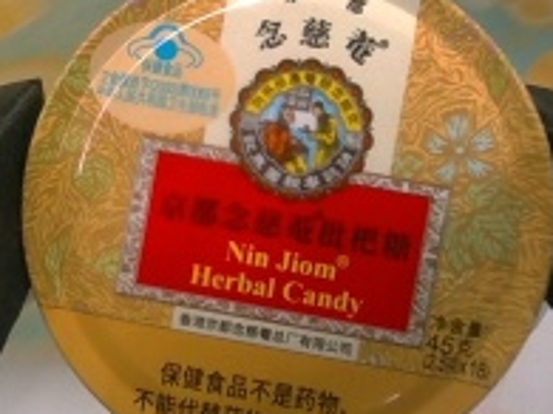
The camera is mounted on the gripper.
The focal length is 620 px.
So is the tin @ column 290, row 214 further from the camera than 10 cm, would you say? Nope
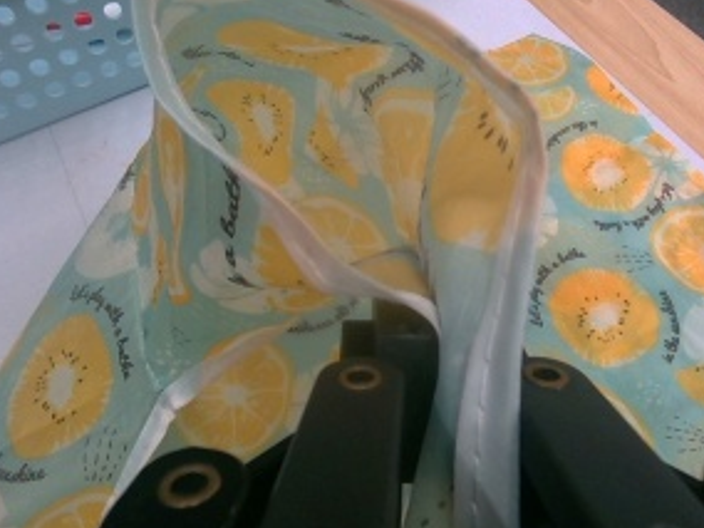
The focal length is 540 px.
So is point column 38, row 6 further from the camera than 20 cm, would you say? Yep
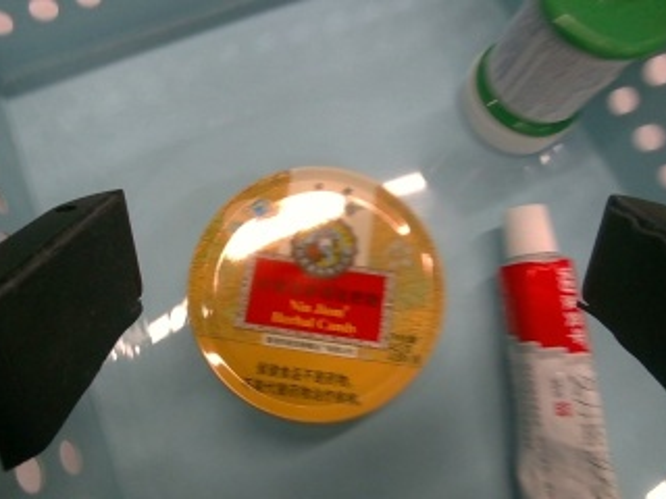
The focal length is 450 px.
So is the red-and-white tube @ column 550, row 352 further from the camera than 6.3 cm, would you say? Yep
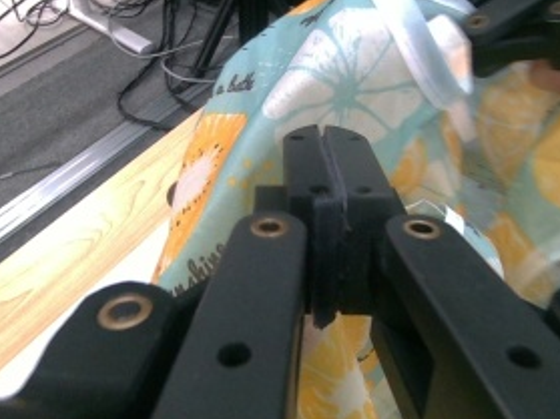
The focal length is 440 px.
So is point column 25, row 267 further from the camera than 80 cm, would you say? Nope
